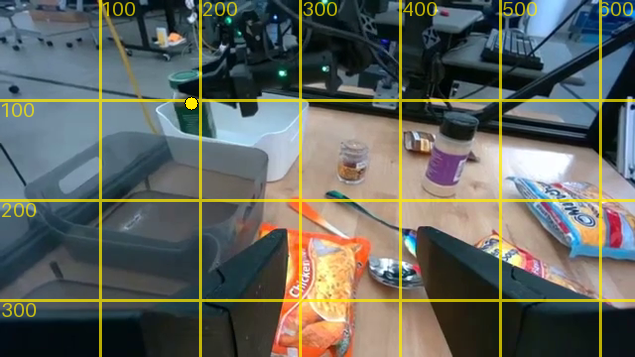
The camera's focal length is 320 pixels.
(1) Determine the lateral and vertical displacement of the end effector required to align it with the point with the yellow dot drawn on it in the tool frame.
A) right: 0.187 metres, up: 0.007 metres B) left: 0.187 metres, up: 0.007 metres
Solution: B)
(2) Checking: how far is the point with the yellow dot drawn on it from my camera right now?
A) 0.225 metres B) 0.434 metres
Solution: B)
